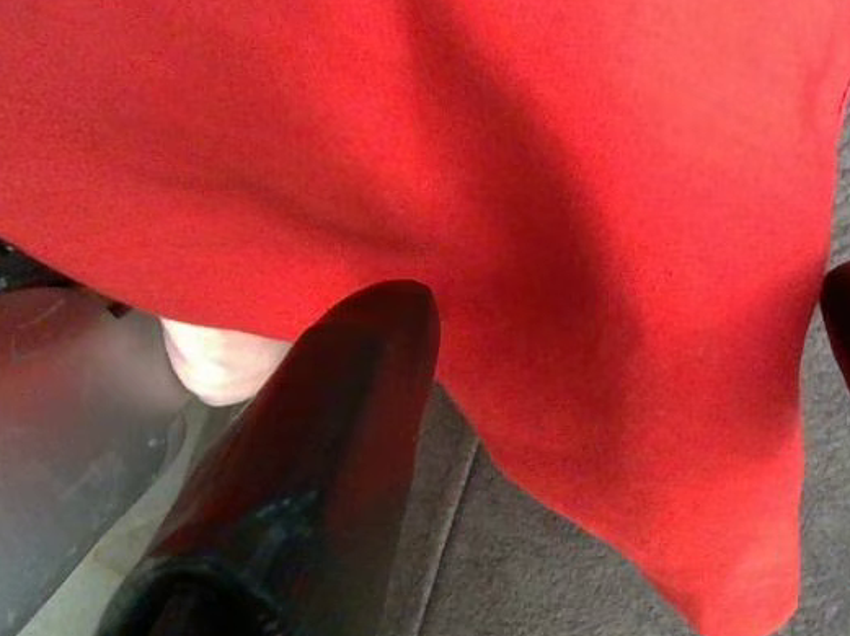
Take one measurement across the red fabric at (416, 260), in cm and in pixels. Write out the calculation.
Physical size ≈ 13.4 cm
Edge pixels: (46, 260), (824, 260)
Apparent size = 824 − 46 = 778 px
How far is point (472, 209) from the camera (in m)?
0.093
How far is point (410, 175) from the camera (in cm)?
9.2
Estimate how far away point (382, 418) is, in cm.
6.9
